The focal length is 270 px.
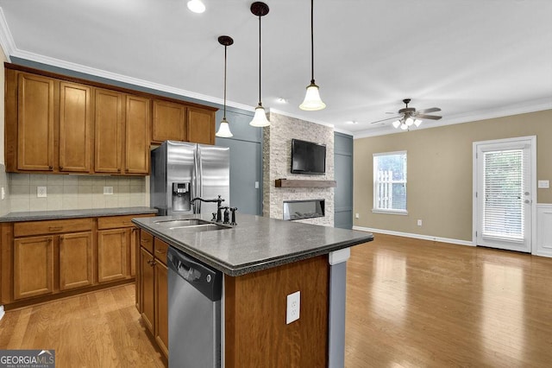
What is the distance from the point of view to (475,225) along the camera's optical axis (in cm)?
539

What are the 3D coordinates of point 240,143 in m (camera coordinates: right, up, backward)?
(-0.65, 0.73, -4.86)

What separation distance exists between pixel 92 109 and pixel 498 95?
6000mm

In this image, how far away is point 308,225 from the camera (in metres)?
2.03

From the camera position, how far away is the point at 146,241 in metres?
2.06

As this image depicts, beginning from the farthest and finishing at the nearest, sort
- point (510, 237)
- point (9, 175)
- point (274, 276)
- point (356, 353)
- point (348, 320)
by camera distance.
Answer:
1. point (510, 237)
2. point (9, 175)
3. point (348, 320)
4. point (356, 353)
5. point (274, 276)

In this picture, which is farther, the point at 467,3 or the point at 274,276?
the point at 467,3

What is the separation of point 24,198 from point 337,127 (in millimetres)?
6123

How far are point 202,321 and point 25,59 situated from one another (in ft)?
12.0

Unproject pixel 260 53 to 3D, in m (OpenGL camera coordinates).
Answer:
(-0.17, 1.47, -3.04)

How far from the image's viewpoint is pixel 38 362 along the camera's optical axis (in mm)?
1904

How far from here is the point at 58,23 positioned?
248 cm

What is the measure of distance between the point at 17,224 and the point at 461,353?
13.1 feet

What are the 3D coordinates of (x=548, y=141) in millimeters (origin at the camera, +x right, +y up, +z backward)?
(4728, 742, -4660)

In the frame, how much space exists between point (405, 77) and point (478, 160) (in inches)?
116

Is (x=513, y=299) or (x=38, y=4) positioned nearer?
(x=38, y=4)

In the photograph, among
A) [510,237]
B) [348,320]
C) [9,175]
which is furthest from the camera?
[510,237]

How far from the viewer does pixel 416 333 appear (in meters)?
2.23

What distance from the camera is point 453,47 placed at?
2904 mm

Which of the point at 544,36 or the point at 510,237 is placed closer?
the point at 544,36

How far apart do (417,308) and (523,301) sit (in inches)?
47.6

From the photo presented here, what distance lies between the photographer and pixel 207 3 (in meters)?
2.22

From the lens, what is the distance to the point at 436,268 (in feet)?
13.1
